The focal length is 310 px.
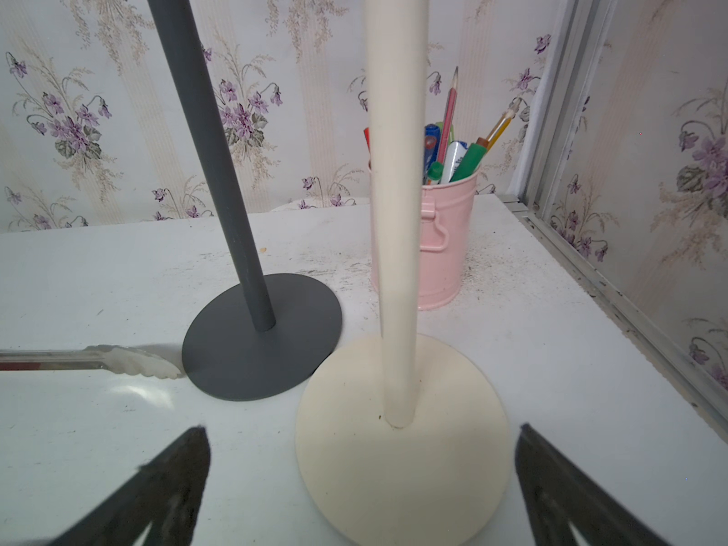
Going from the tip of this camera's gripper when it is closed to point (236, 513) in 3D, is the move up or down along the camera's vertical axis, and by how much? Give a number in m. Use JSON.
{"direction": "down", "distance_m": 0.078}

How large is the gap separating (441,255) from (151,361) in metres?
0.254

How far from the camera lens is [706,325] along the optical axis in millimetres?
286

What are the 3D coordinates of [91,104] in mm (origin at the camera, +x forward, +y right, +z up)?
(412, -378, 217)

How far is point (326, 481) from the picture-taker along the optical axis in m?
0.184

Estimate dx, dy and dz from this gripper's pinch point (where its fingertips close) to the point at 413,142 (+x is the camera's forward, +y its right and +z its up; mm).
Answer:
(10, 19, 92)

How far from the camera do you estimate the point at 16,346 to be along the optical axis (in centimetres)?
27.5

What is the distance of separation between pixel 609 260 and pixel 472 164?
27.2cm

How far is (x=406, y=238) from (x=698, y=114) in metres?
0.341

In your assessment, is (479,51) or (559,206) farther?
(559,206)

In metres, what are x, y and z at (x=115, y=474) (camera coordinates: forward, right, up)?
(0.191, -0.158, -0.119)

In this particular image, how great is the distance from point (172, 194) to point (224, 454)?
426mm

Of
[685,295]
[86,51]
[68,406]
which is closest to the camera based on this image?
[68,406]

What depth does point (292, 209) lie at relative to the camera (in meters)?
0.510

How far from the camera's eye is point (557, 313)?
28.0 cm

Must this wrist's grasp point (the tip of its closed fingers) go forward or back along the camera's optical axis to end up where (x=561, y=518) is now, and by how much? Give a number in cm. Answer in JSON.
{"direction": "back", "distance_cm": 2.1}

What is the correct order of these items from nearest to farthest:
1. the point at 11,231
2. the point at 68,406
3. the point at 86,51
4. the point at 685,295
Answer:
1. the point at 68,406
2. the point at 685,295
3. the point at 86,51
4. the point at 11,231

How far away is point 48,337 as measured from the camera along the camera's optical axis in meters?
0.282

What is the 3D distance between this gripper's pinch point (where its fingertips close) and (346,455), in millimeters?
116

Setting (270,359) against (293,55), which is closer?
(270,359)

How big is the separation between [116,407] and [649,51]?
572mm

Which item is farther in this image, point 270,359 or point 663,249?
point 663,249

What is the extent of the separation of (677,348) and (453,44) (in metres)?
0.411

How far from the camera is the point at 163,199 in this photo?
1.593 ft

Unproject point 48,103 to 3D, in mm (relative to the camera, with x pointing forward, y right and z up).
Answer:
(406, -433, 216)

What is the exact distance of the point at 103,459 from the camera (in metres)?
0.197

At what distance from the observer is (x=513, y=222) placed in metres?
0.407
